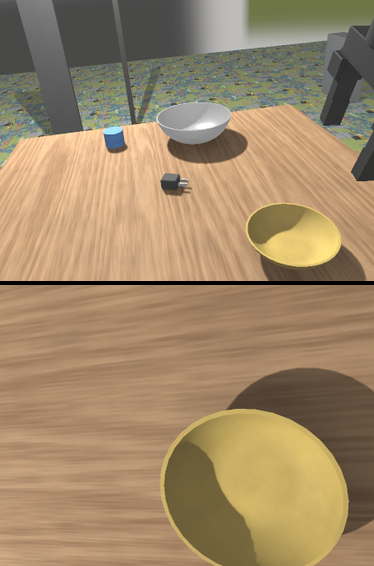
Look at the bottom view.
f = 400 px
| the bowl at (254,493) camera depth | 28.5cm |
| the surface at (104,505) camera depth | 33.8cm |
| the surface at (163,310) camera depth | 26.6cm |
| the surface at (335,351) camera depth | 23.9cm |
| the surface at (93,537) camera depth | 35.4cm |
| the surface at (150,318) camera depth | 27.1cm |
